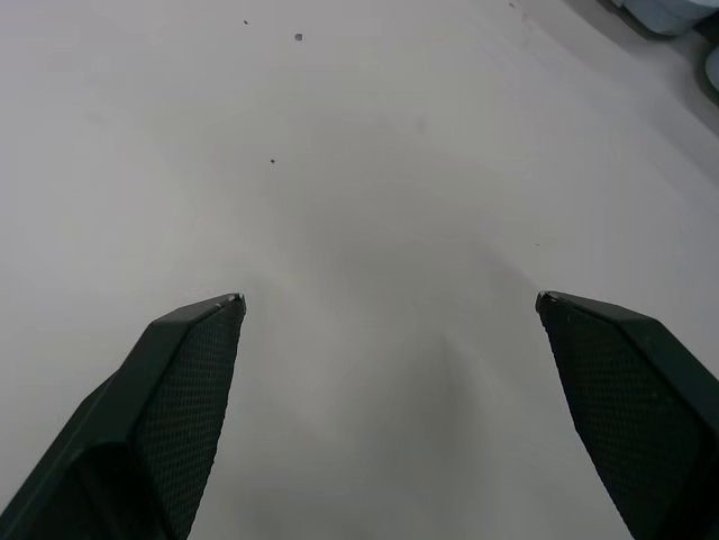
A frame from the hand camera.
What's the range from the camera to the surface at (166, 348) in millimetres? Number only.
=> 68
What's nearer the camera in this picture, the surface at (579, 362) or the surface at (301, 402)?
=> surface at (579, 362)
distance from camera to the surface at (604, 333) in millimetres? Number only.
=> 76
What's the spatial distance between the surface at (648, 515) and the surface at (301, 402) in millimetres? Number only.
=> 79
